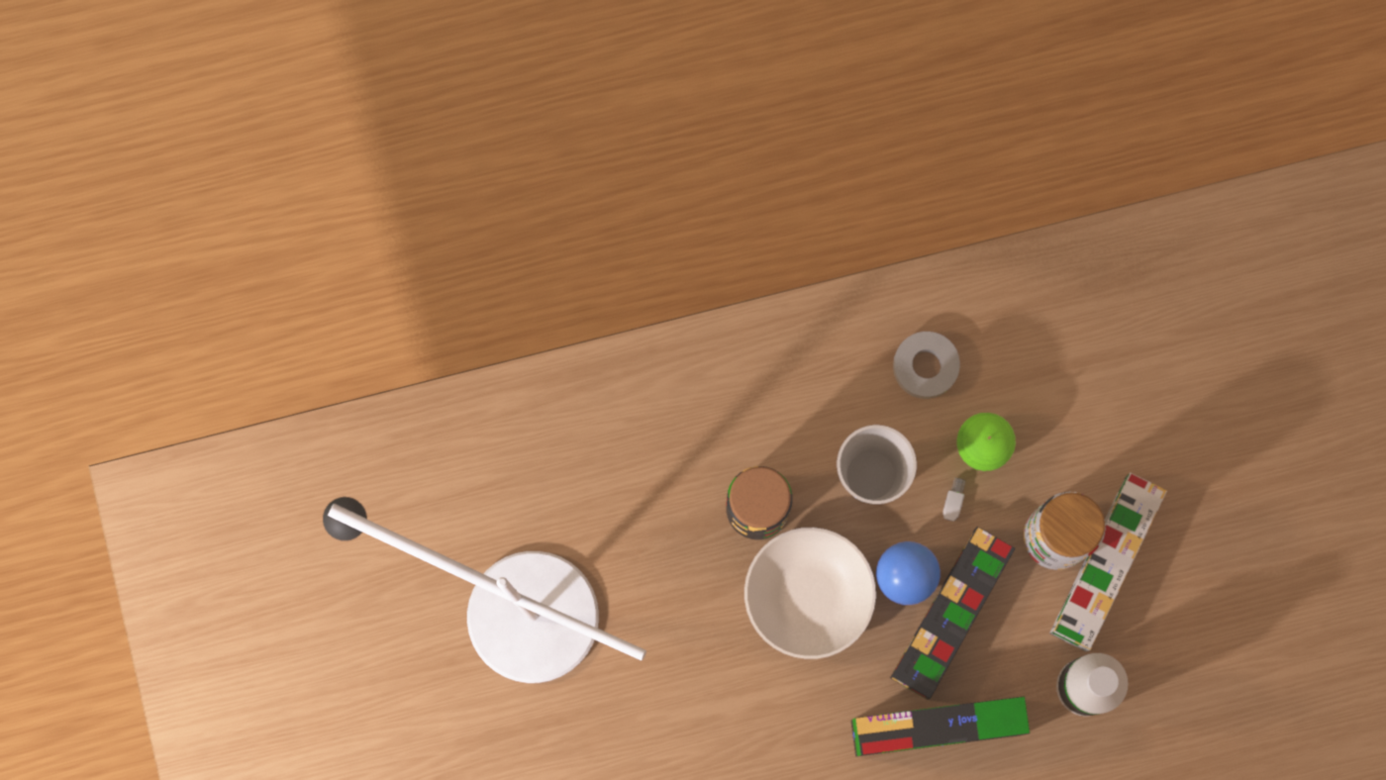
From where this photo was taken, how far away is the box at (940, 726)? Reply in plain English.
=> Around 2.96 meters.
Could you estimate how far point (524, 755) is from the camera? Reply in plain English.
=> Around 3.05 meters.
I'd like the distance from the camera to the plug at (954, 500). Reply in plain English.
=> Estimated at 3.07 meters.
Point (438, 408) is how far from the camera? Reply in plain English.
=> Approximately 3.10 meters.
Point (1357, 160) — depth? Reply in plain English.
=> Looks like 3.14 meters.
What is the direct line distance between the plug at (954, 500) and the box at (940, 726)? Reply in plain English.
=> The distance is about 0.25 meters.
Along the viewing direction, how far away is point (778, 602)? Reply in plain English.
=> Point (778, 602) sits about 3.07 meters away.
